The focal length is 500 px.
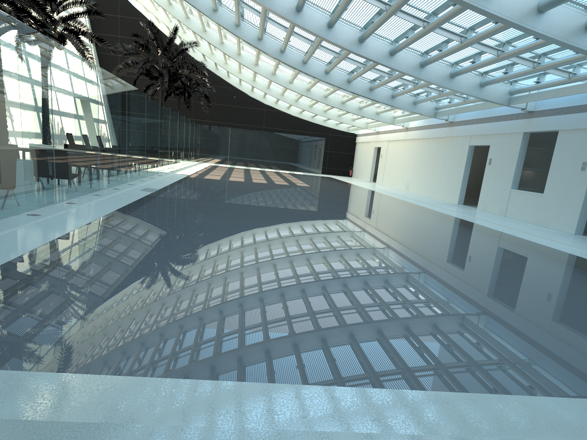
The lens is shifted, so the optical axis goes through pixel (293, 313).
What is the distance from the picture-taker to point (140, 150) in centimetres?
1582

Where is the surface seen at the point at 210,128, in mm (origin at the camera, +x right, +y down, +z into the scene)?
(-6011, -13385, 36269)

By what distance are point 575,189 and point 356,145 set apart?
90.4ft

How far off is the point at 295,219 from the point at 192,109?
99.7 feet

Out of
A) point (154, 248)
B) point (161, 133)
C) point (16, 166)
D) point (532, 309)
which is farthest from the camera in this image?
point (161, 133)

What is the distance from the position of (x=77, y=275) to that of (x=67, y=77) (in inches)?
242

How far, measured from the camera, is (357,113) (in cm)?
2614

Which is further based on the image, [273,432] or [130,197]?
[130,197]

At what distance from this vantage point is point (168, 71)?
991 inches

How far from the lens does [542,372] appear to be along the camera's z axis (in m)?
3.54

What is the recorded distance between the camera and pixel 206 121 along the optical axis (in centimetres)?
3730

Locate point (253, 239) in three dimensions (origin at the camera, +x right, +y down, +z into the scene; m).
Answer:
(-0.61, -1.13, 7.65)

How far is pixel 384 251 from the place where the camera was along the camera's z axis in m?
7.75

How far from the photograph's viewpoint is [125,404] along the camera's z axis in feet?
8.21

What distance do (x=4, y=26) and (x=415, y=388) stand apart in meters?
7.17

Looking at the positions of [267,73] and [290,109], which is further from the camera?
[290,109]

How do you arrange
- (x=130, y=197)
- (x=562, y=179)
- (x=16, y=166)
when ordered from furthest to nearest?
(x=562, y=179)
(x=130, y=197)
(x=16, y=166)

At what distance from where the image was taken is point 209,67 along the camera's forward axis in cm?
3573

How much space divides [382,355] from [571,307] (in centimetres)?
310

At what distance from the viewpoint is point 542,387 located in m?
3.28

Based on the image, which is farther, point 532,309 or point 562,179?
point 562,179

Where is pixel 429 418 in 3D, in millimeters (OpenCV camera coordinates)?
(727, 567, 2682)

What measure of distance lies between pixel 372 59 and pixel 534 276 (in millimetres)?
9899
